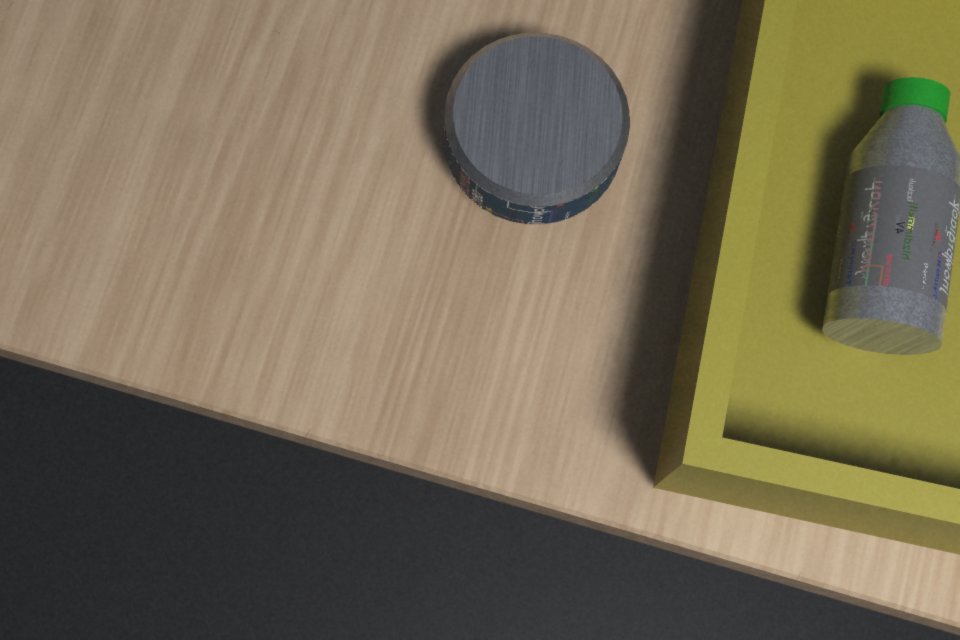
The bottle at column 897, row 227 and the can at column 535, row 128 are 0.165 meters apart.
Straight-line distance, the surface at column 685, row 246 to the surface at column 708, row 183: 0.034 meters.
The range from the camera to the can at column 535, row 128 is 0.610 meters.
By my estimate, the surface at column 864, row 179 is 0.600 meters from the camera.
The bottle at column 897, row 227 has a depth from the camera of 0.584 meters.
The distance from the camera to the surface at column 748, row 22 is 0.625 meters.
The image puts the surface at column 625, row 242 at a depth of 0.635 meters.
